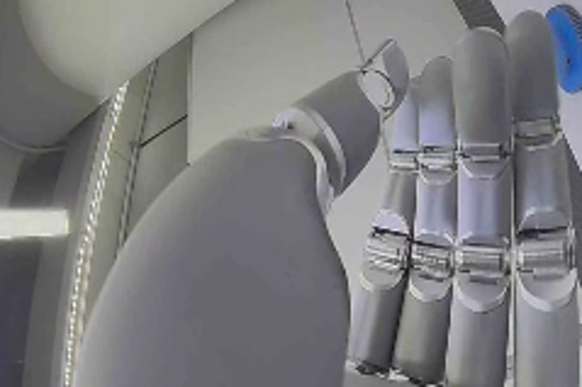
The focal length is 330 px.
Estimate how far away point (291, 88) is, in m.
1.330
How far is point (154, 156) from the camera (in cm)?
193.7
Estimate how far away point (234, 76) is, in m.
1.465
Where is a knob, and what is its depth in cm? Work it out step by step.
Pixel: (568, 49)
Edges: (565, 6), (580, 90)
Apparent size = sqrt((580 - 565)**2 + (90 - 6)**2) = 85 px
Real size ~ 5.4 cm
Distance = focal length * real size / apparent size = 330 * 5.4 / 85 = 21.0 cm
